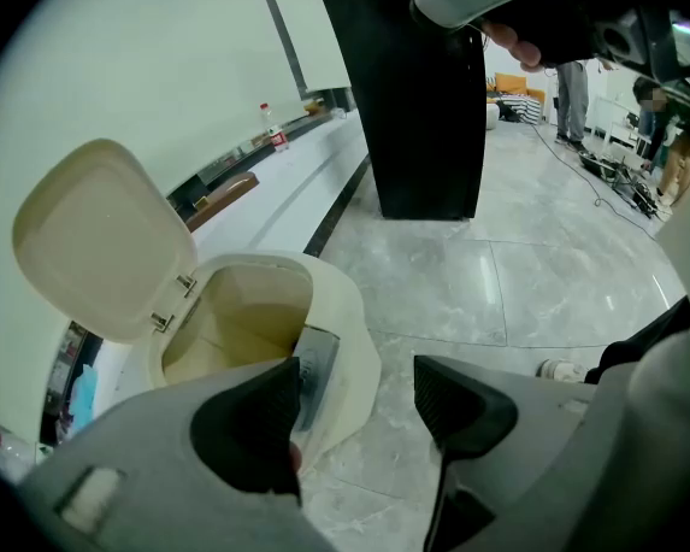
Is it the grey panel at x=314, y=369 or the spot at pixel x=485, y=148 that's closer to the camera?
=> The grey panel at x=314, y=369.
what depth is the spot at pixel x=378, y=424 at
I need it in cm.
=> Approx. 35.5 cm.
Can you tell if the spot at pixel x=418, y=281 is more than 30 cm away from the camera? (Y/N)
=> Y.
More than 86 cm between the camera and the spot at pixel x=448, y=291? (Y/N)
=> N.
